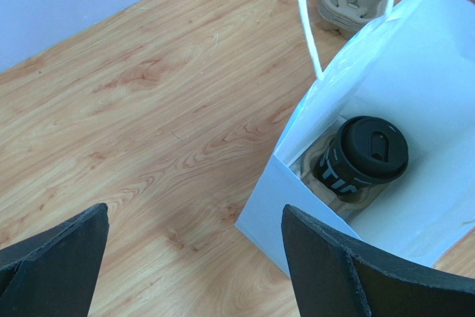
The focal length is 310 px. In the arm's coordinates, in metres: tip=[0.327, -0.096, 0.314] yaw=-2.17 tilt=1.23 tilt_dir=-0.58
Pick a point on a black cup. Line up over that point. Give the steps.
Black cup: at (362, 161)
Spot straight below the gripper: (206, 264)
Offset right in the picture ≈ 0.182 m
Offset up in the picture ≈ 0.106 m
Picture right, in the arm's axes = (cos(yaw), sin(yaw)) = (cos(-2.17), sin(-2.17)) = (-0.564, -0.826)
Picture up, in the arm's axes = (-sin(yaw), cos(yaw)) = (0.826, -0.564)
Move = offset right × picture right + offset up × picture up = 0.182 × (-0.564, -0.826) + 0.106 × (0.826, -0.564) = (-0.015, -0.210) m
New position = tip + move = (0.327, -0.096) + (-0.015, -0.210) = (0.312, -0.306) m
Distance to move = √((-0.015)² + (-0.210)²) = 0.211 m
Lined up already (within 0.02 m)? 0.211 ≥ 0.02, so no
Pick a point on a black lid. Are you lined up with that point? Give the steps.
Black lid: at (373, 141)
Spot straight below the gripper: (206, 264)
Offset right in the picture ≈ 0.200 m
Offset up in the picture ≈ 0.132 m
Picture right, in the arm's axes = (cos(yaw), sin(yaw)) = (cos(-2.17), sin(-2.17)) = (-0.564, -0.826)
Picture up, in the arm's axes = (-sin(yaw), cos(yaw)) = (0.826, -0.564)
Move = offset right × picture right + offset up × picture up = 0.200 × (-0.564, -0.826) + 0.132 × (0.826, -0.564) = (-0.004, -0.240) m
New position = tip + move = (0.327, -0.096) + (-0.004, -0.240) = (0.323, -0.336) m
Distance to move = √((-0.004)² + (-0.240)²) = 0.240 m
Lined up (within 0.02 m)? 0.240 ≥ 0.02, so no
